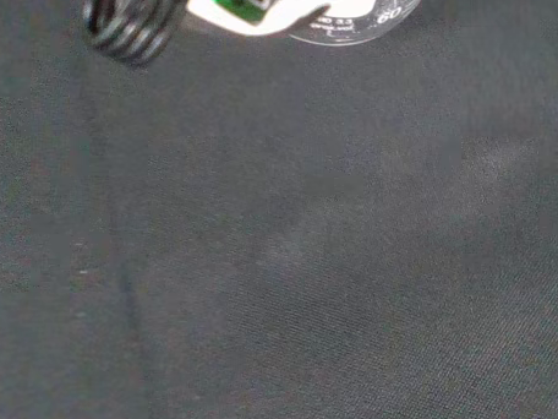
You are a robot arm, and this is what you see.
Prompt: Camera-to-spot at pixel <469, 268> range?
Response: Roughly 211 millimetres

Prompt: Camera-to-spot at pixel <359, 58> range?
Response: Roughly 239 millimetres

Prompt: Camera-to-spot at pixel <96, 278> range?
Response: Roughly 218 millimetres

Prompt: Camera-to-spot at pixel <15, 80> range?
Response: Roughly 245 millimetres

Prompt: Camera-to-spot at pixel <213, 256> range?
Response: Roughly 218 millimetres

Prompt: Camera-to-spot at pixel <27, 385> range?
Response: Roughly 208 millimetres

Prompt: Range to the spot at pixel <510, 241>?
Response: Roughly 213 millimetres

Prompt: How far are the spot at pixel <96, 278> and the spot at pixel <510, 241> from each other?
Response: Roughly 120 millimetres

